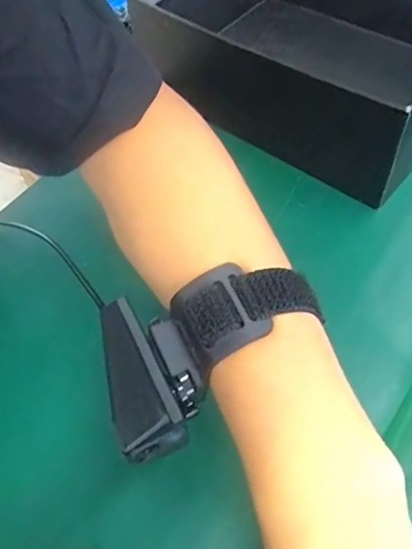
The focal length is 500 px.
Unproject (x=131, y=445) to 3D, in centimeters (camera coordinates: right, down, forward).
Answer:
(-3.0, 6.9, 20.7)

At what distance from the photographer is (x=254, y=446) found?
18.7 cm

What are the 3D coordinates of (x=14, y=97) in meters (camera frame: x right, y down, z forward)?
(-0.085, -0.079, 0.218)

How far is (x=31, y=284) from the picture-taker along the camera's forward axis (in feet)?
1.115

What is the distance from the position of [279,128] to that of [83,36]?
0.536ft

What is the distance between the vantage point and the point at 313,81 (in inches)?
11.61

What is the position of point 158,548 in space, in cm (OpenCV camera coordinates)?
(-2.3, 13.2, 25.2)

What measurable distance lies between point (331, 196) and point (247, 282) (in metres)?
0.173

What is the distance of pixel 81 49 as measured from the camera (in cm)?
22.4

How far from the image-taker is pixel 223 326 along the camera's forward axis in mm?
199

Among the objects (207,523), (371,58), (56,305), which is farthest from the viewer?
(371,58)

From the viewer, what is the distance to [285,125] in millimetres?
339

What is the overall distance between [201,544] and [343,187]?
0.234m

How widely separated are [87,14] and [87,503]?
0.788ft

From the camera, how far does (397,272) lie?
1.040 feet

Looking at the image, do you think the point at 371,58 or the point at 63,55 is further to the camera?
the point at 371,58

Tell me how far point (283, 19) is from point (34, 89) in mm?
346

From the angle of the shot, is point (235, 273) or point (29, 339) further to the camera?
point (29, 339)

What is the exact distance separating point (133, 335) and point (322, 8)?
395 mm

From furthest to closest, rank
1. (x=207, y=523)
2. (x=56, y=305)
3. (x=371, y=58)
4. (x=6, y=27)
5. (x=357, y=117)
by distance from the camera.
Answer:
(x=371, y=58)
(x=56, y=305)
(x=357, y=117)
(x=207, y=523)
(x=6, y=27)

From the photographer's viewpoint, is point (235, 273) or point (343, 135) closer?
point (235, 273)

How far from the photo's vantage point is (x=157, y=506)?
259 millimetres

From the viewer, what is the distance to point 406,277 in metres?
0.314
